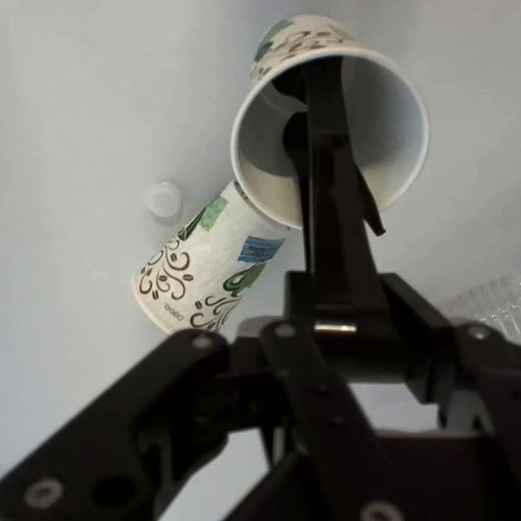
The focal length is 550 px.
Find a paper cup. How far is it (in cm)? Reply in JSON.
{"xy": [193, 280], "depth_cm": 41.4}
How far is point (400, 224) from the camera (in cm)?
46.9
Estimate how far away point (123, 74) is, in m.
0.395
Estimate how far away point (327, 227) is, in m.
0.179
